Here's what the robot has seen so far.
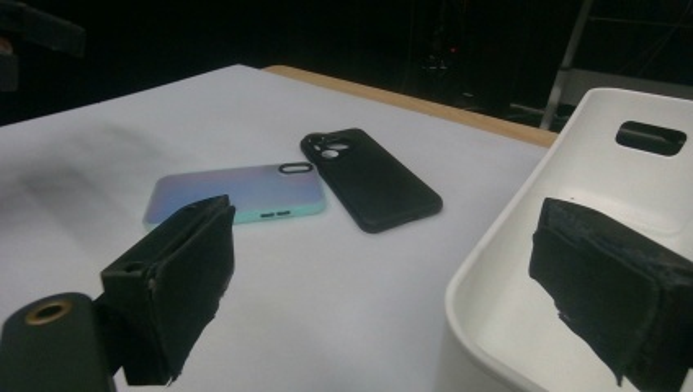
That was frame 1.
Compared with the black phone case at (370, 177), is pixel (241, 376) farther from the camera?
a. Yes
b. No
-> b
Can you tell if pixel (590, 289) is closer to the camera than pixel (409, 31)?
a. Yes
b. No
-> a
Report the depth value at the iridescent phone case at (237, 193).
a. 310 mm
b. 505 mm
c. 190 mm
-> a
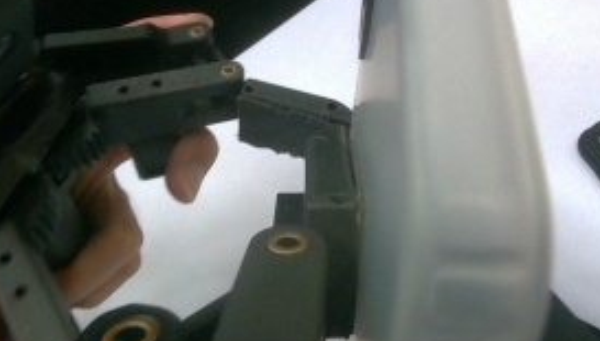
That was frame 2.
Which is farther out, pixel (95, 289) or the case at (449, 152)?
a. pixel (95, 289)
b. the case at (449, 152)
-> a
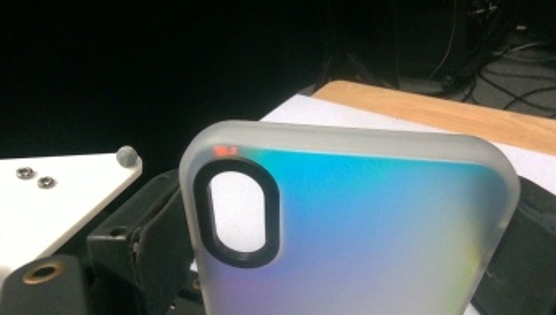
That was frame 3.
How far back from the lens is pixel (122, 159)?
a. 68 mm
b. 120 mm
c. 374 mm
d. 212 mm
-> b
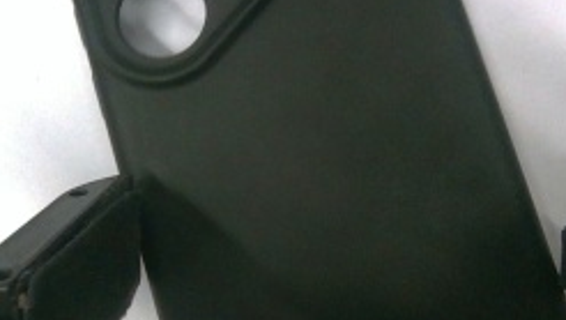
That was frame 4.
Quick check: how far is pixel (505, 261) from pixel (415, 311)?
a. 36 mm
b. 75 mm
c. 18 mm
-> c
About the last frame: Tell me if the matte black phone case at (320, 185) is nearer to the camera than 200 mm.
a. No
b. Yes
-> b
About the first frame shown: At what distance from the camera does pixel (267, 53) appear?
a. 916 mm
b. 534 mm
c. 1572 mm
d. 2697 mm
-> c
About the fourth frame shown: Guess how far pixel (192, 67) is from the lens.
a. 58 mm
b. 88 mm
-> b
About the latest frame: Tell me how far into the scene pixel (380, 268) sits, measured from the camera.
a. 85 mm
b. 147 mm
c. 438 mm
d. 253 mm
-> a
